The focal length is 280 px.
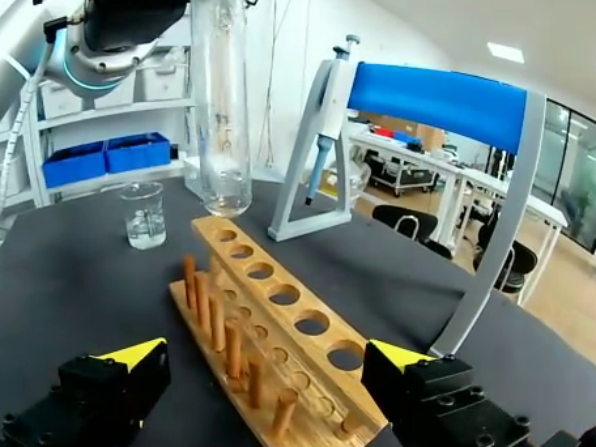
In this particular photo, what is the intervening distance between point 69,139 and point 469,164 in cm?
638.8

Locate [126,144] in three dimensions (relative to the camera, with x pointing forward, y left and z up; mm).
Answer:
(1721, 1264, 626)

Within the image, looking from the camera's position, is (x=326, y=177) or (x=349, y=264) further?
(x=326, y=177)

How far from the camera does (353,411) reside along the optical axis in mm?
110

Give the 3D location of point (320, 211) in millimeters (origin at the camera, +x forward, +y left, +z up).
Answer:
(536, -45, 24)

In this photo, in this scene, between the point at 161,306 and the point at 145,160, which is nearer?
the point at 161,306

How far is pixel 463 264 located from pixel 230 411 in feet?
7.894

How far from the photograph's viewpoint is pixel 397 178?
3.100 m

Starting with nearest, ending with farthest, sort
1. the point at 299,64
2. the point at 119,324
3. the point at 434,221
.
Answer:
1. the point at 119,324
2. the point at 434,221
3. the point at 299,64

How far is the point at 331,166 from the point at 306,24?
173.1 cm

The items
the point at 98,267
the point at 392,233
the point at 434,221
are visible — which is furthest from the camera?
the point at 434,221

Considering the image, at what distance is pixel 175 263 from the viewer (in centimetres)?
33.2

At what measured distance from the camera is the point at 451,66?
4.534m

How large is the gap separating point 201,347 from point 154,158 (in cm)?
161.1

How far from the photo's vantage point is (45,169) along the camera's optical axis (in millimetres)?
1074

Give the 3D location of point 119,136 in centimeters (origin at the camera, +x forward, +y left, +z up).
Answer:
(178.5, 138.8, 73.0)

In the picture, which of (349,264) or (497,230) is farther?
(349,264)

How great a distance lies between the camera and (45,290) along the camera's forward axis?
9.21 inches

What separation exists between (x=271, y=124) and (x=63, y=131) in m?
1.931

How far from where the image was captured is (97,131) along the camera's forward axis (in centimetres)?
164.2

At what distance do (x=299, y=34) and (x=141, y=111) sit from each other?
1759mm

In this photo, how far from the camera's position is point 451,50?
3923mm

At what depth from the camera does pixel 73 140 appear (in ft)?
5.032
